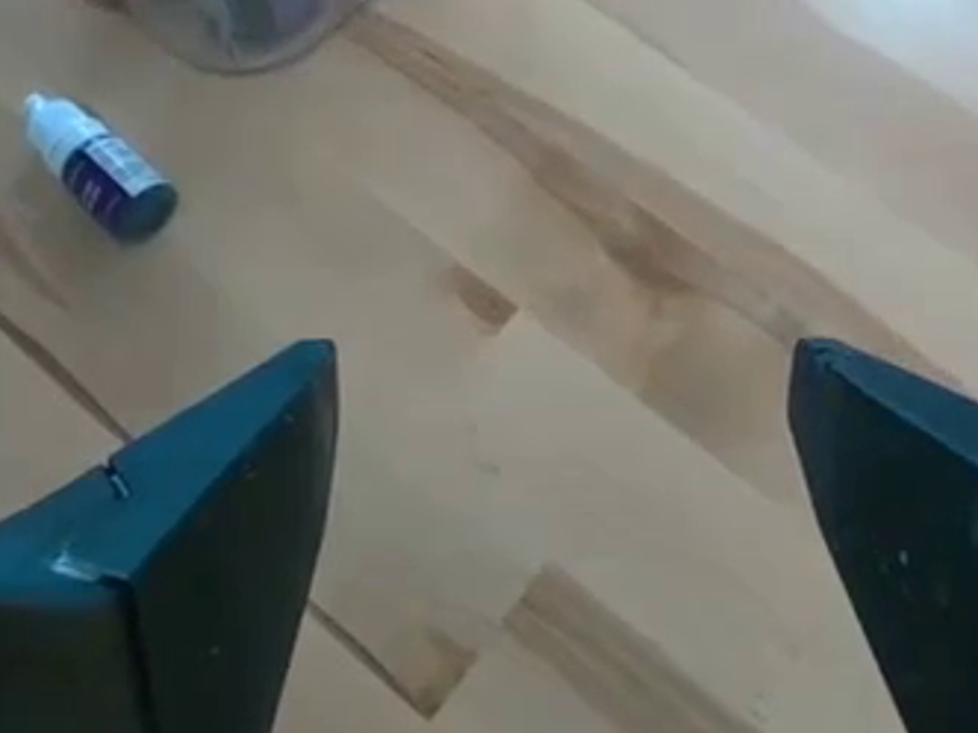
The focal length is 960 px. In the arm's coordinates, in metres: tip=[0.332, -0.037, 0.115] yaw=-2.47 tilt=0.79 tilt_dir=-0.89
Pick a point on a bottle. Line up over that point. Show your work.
Bottle: pixel (119, 186)
Going straight down, the gripper lands at: (547, 537)
Offset right in the picture: about -0.105 m
Offset up in the picture: about 0.080 m
Picture right, in the arm's axes = (cos(yaw), sin(yaw)) = (cos(-2.47), sin(-2.47)) = (-0.783, -0.622)
Picture up, in the arm's axes = (-sin(yaw), cos(yaw)) = (0.622, -0.783)
Move = offset right * picture right + offset up * picture up = -0.105 * (-0.783, -0.622) + 0.080 * (0.622, -0.783) = (0.132, 0.003) m
Goal = tip + move = (0.332, -0.037) + (0.132, 0.003) = (0.464, -0.034) m
Distance to move = sqrt(0.132^2 + 0.003^2) = 0.132 m
Lined up before the move (within 0.02 m)? 0.132 >= 0.02, so no
